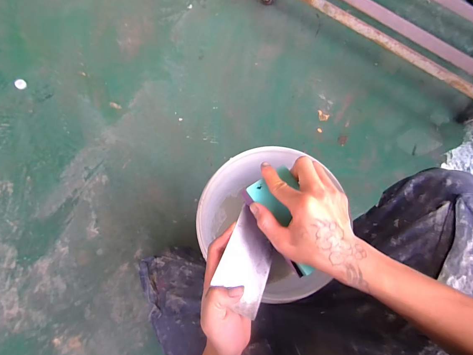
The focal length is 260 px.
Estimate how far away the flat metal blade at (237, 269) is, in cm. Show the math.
Opposite edges: (244, 204), (252, 320)
Physical size ≈ 14.8 cm
Apparent size = √((252 - 244)² + (320 - 204)²) = 116 px
Depth = focal length × physical size / apparent size = 260 × 14.8 / 116 = 33.2 cm
